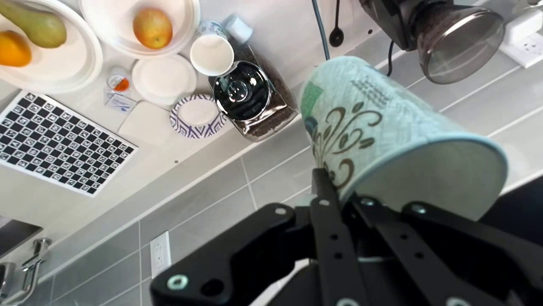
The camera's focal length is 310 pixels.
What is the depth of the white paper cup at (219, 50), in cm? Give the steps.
Real size ≈ 8.3 cm
Endpoints: (194, 42), (234, 56)
Apparent size = √((234 - 194)² + (56 - 42)²) = 42 px
Distance = focal length × real size / apparent size = 310 × 8.3 / 42 = 61.3 cm
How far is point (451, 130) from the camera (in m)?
0.120
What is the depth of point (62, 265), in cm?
108.3
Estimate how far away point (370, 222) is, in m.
0.110
